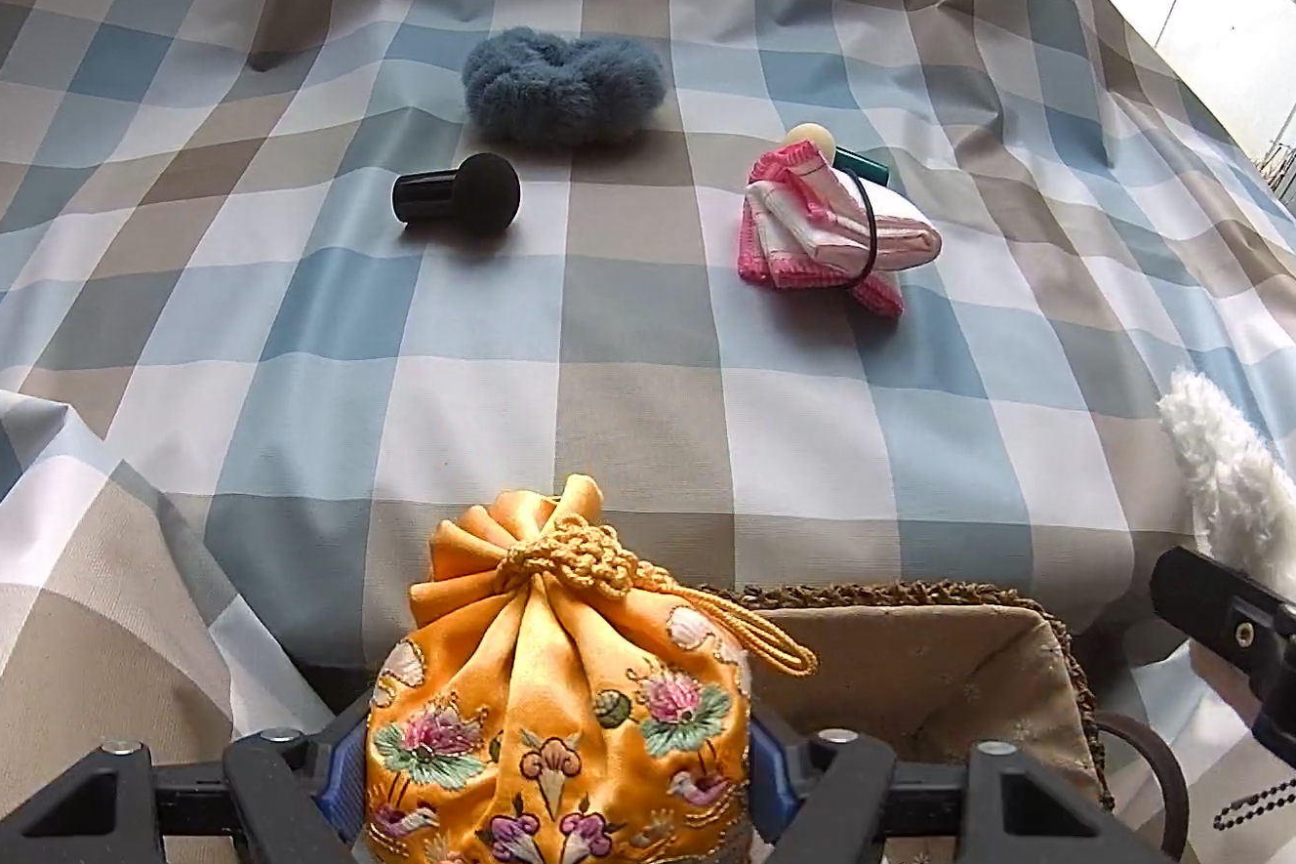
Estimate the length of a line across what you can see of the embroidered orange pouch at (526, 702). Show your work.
True size: about 6.2 cm
Edges: (389, 655), (747, 779)
Size in pixels = sqrt((747 - 389)^2 + (779 - 655)^2) = 379 px
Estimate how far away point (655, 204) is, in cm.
32.7
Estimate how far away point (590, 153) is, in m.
0.35
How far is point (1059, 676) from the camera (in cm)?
21.2
